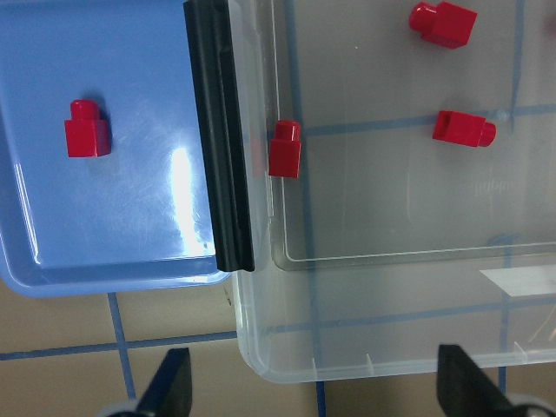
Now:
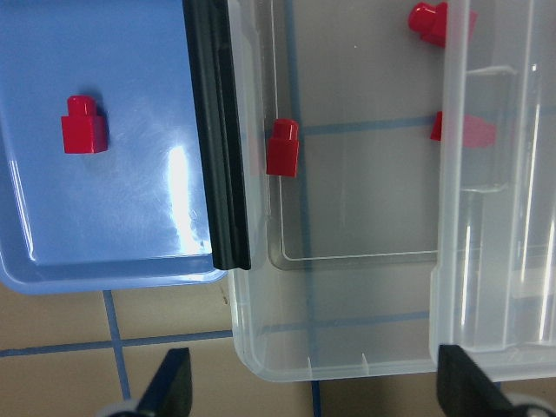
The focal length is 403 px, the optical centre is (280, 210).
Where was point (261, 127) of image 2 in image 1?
[263, 128]
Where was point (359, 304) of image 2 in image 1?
[363, 304]
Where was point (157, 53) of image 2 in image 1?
[159, 56]
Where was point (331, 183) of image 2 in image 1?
[333, 184]
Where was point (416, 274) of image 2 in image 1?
[420, 273]
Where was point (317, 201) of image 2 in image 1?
[320, 202]
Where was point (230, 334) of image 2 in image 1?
[235, 336]
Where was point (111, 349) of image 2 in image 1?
[116, 351]
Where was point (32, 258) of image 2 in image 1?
[37, 261]
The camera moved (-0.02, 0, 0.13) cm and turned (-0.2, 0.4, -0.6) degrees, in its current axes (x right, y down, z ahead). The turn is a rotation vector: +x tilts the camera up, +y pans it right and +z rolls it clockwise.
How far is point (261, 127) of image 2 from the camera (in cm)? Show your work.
In image 1: (263, 128)
Lens distortion: small
Without the rotation = (263, 128) rotated by (0.2, -0.4, 0.6) degrees = (261, 126)
Disparity in y = 126 − 127 = -1 px, too small to triangulate
Depth ≈ 43.7 cm
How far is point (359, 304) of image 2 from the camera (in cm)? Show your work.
In image 1: (363, 304)
Lens distortion: small
Without the rotation = (363, 304) rotated by (0.2, -0.4, 0.6) degrees = (359, 303)
Disparity in y = 303 − 304 = -1 px, too small to triangulate
Depth ≈ 49.0 cm
